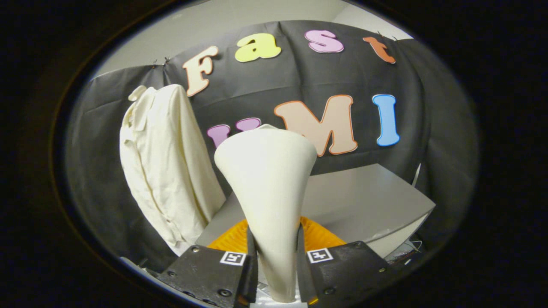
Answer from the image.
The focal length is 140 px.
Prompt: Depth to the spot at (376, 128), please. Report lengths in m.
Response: 0.575 m.

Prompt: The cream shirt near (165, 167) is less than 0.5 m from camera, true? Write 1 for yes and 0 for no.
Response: 1

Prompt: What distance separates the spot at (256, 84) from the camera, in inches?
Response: 22.2 in.

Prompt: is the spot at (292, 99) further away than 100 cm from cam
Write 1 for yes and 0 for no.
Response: 0

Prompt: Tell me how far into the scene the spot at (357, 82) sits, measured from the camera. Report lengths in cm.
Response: 49.6 cm.

